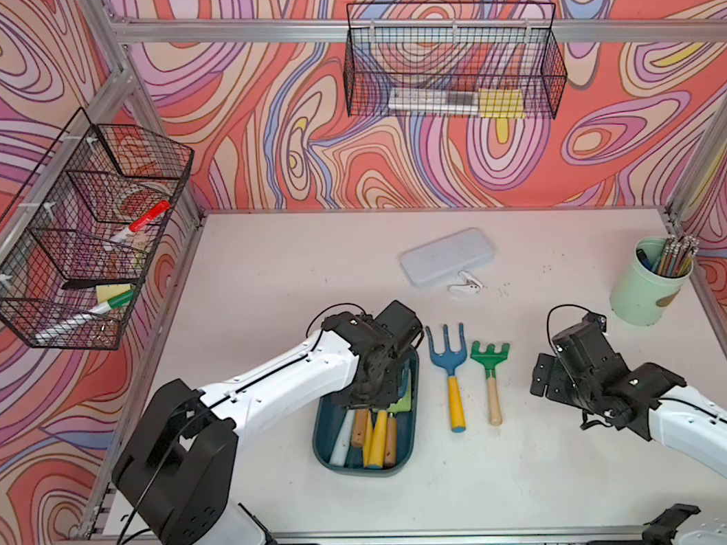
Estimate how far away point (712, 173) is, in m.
1.129
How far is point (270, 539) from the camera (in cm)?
65.2
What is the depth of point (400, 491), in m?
0.838
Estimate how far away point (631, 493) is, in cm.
82.9
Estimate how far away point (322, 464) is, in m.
0.794
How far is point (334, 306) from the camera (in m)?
0.806
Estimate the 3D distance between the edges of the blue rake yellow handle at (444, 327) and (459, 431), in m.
0.213
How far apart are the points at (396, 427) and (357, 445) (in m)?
0.078
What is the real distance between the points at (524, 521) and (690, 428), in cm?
39.1
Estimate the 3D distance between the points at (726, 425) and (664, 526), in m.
0.234
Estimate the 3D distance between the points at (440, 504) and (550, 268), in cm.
54.8
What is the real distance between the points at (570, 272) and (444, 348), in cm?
34.5
